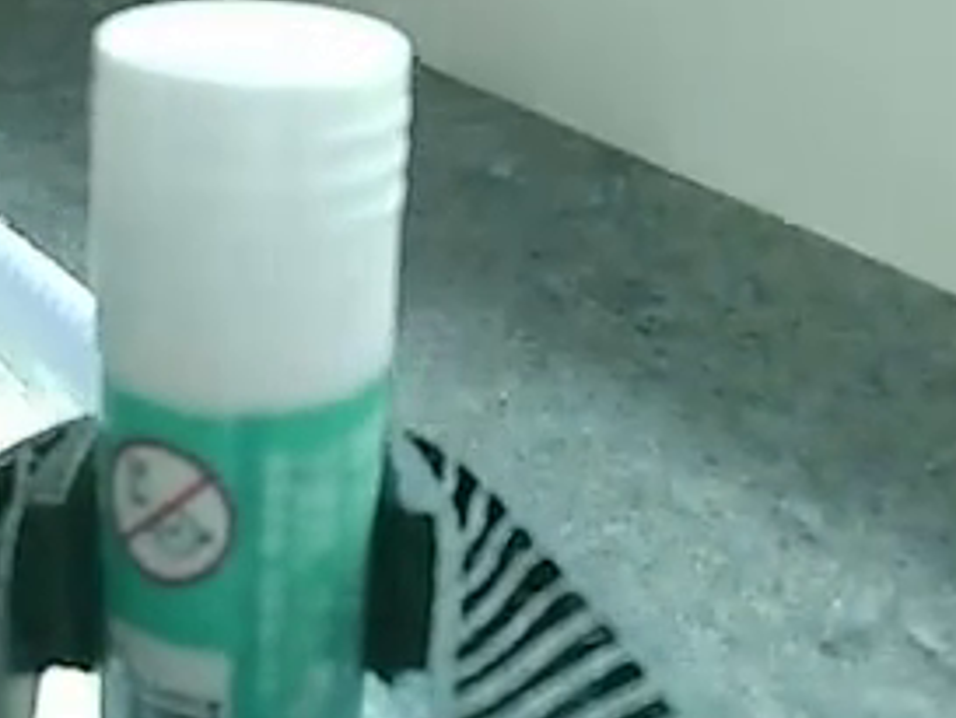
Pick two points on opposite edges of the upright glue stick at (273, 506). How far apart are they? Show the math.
True size ≈ 2.0 cm
Endpoints: (104, 501), (373, 509)
Size in pixels = √((373 − 104)² + (509 − 501)²) = 269 px
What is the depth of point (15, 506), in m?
0.113
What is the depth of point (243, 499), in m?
0.111
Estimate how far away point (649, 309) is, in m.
0.435
